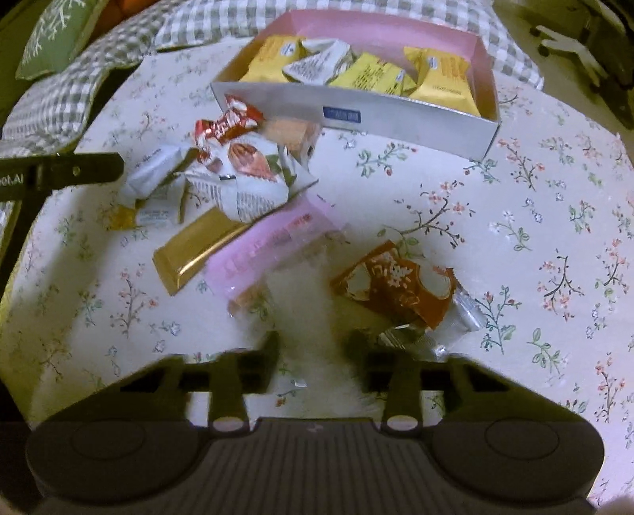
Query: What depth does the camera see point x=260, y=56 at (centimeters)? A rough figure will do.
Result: 23 centimeters
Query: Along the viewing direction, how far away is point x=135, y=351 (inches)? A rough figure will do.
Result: 7 inches
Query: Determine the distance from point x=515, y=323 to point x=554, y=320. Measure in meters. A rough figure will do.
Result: 0.04 meters
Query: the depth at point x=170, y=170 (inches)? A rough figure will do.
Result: 9 inches
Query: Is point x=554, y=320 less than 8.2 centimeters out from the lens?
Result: no
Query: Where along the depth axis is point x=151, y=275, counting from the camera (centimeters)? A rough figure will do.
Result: 21 centimeters
